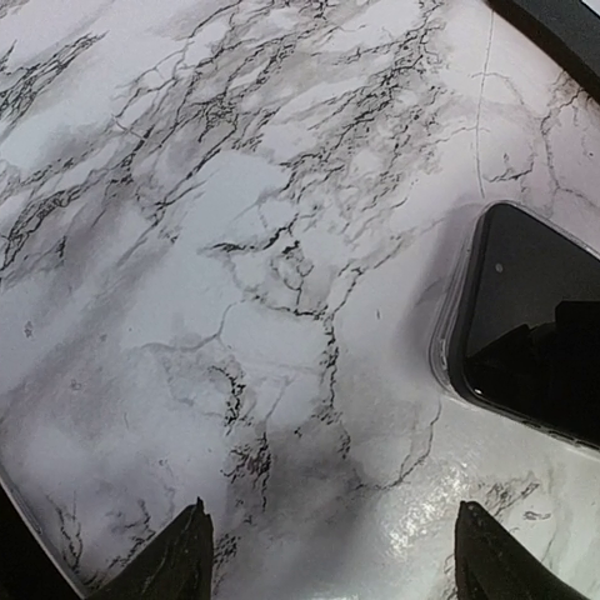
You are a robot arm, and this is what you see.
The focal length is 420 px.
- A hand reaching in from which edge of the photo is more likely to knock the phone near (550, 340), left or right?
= right
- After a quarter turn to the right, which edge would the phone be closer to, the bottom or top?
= bottom
